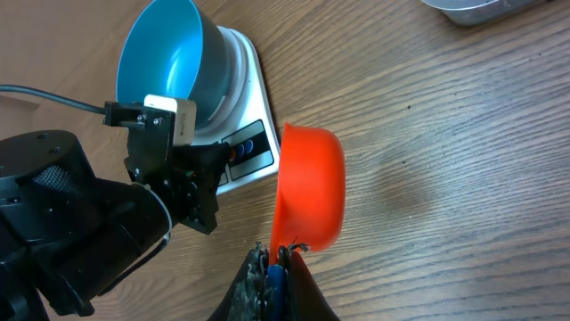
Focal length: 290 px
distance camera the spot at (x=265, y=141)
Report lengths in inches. 13.1 in from the camera.
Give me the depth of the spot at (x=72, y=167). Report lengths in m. Estimated at 0.177 m.
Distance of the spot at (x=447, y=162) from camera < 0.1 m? no
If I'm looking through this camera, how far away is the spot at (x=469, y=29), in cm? It's 24.6 cm away.
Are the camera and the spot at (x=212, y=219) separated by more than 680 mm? no
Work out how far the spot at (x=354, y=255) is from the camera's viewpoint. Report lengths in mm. 279 mm or so.
